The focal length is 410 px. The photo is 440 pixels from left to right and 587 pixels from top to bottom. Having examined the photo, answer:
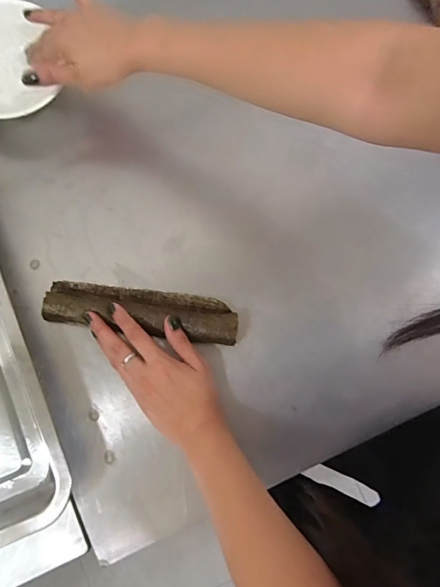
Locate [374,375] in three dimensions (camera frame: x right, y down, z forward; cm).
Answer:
(15.7, 8.6, 45.9)

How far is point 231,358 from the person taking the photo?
452 mm

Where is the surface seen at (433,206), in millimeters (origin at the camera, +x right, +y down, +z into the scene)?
(229, -96, 492)

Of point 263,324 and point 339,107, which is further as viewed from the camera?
point 263,324

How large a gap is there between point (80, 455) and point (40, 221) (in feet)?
0.856

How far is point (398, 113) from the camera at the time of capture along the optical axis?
29.0 centimetres

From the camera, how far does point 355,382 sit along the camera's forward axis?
46.0 cm

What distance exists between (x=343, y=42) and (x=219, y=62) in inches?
3.85

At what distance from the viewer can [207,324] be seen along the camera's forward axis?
43.0 cm

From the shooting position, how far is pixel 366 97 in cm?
29.9

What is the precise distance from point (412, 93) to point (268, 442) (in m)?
0.333

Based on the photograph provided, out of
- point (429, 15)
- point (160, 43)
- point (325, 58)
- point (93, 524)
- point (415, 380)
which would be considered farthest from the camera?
point (429, 15)

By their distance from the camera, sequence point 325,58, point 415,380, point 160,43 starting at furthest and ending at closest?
point 415,380 > point 160,43 > point 325,58

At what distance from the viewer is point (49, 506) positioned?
358 mm

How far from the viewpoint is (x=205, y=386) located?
406 mm

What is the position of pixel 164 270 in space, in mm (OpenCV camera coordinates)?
(-66, -26, 463)

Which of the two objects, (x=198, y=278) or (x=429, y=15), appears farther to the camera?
(x=429, y=15)

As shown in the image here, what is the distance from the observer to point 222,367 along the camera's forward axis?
44.9cm

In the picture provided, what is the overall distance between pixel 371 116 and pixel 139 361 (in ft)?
0.923

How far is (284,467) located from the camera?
43.7 cm

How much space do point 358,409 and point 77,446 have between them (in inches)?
11.65

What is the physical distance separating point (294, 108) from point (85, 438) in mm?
367

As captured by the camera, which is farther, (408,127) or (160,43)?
(160,43)
